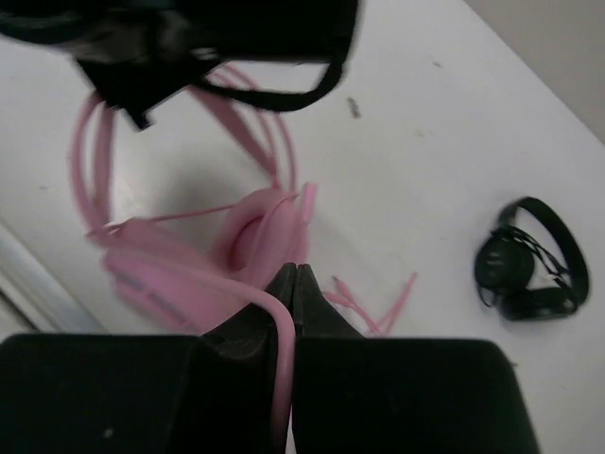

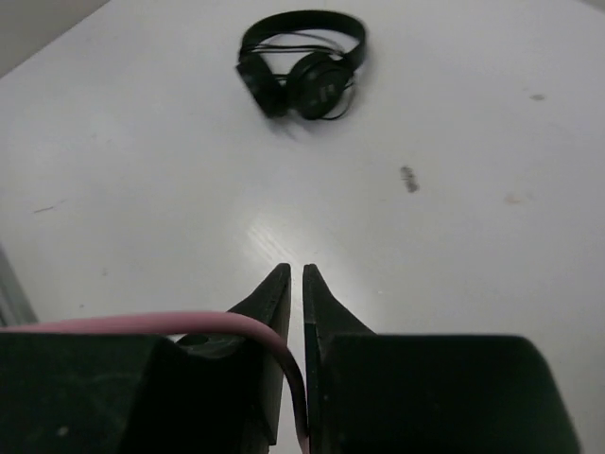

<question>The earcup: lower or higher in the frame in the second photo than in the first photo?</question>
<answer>higher</answer>
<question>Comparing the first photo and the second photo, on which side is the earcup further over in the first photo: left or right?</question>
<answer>right</answer>
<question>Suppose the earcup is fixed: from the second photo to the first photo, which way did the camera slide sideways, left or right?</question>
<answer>left</answer>
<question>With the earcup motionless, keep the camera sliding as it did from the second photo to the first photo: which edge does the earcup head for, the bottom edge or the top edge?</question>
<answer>the bottom edge</answer>
